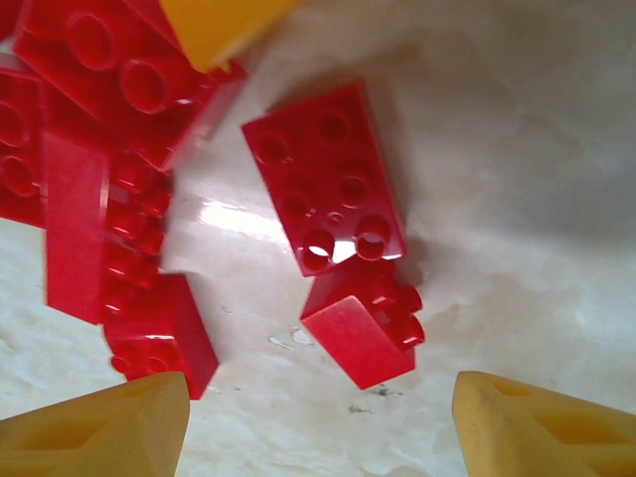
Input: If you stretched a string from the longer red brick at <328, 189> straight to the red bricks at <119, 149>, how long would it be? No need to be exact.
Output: 2 in
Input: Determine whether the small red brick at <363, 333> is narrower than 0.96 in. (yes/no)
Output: no
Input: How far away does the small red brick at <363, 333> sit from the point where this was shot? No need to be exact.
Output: 4 in
